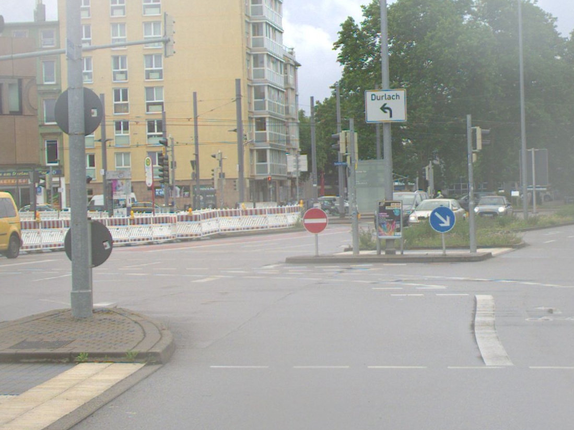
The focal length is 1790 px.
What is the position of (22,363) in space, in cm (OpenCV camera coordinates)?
(-238, 133, 1617)

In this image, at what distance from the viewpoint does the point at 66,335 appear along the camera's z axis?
60.6 feet

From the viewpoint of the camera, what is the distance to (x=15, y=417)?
12.4m

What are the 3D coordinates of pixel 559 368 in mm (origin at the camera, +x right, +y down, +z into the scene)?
(2437, 1366, 15955)

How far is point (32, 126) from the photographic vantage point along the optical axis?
6630cm

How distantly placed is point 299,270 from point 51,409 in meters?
23.2

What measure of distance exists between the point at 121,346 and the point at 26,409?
13.3ft

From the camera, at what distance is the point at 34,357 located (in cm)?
1629

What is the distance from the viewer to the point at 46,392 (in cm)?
1393

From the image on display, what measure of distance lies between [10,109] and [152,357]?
166ft

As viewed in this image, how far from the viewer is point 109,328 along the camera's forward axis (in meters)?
19.1

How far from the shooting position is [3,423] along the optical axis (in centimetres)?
1202

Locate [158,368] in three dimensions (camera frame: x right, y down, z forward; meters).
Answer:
(-1.14, 1.35, 15.89)

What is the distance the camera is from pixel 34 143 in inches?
2609

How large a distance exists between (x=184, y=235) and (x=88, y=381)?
2158 inches

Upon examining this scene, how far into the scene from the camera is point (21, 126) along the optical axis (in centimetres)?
6590
